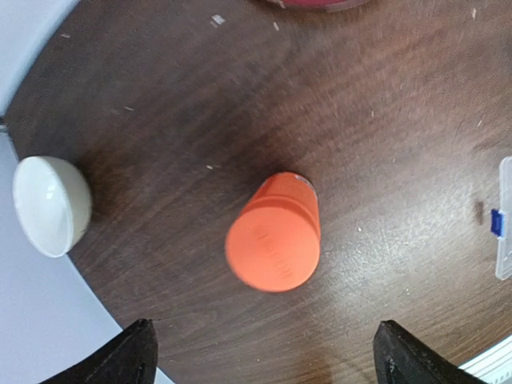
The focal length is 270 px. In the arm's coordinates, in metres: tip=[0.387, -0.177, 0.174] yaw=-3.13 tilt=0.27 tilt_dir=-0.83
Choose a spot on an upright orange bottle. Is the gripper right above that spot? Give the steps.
Upright orange bottle: at (274, 235)
Where the gripper would land: (284, 273)
Gap right in the image ≈ -0.007 m
Gap up in the image ≈ 0.023 m
Image right, in the arm's axes = (cos(yaw), sin(yaw)) = (cos(-3.13), sin(-3.13)) = (-1.000, -0.012)
Image up, in the arm's axes = (-sin(yaw), cos(yaw)) = (0.012, -1.000)
Move = gap right * image right + gap up * image up = -0.007 * (-1.000, -0.012) + 0.023 * (0.012, -1.000) = (0.007, -0.023) m
Target = tip + move = (0.387, -0.177) + (0.007, -0.023) = (0.394, -0.200) m
Distance to move = sqrt(0.007^2 + (-0.023)^2) = 0.024 m
Lined up (within 0.02 m)? 0.024 >= 0.02, so no
